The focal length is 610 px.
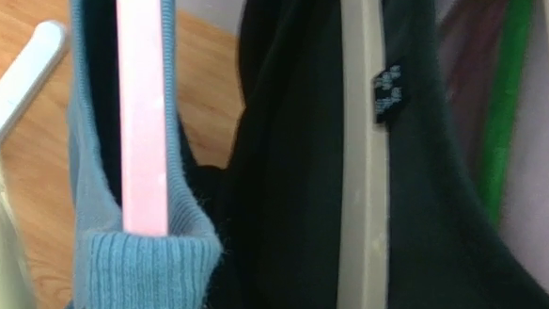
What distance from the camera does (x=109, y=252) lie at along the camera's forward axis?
87mm

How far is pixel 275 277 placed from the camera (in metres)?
0.25

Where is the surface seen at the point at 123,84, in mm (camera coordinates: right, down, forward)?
(-24, -11, 95)

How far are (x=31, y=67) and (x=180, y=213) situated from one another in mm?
514

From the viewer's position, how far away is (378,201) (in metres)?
0.19

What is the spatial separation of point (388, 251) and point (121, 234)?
0.11m

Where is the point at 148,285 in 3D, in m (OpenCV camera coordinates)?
(-0.019, 0.019, 0.088)

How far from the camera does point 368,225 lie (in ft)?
0.61

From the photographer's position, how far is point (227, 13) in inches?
25.57

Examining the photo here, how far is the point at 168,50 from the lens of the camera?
3.91 inches

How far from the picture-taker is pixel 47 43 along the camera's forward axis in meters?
0.57

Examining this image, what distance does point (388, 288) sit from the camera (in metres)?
0.18

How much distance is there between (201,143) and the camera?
595mm

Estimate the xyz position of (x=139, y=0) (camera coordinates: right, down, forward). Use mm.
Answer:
(-21, -24, 96)
